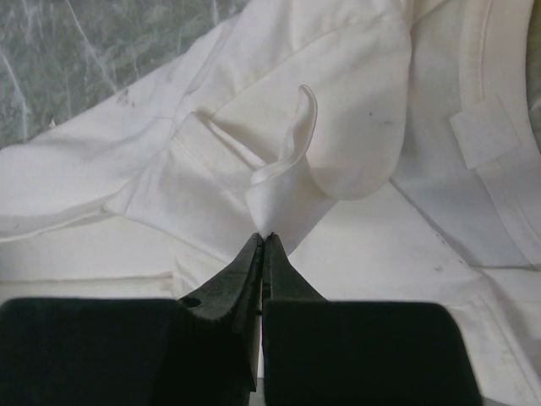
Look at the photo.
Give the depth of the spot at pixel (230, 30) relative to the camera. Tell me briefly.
The estimated depth of the spot at pixel (230, 30) from the camera is 0.217 meters.

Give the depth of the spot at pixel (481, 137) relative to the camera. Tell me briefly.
The estimated depth of the spot at pixel (481, 137) from the camera is 0.179 meters.

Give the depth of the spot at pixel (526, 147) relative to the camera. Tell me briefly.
The estimated depth of the spot at pixel (526, 147) from the camera is 0.172 meters.

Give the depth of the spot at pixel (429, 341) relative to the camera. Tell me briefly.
The estimated depth of the spot at pixel (429, 341) from the camera is 0.031 meters.

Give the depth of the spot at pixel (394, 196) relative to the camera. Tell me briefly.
The estimated depth of the spot at pixel (394, 196) from the camera is 0.205 meters.

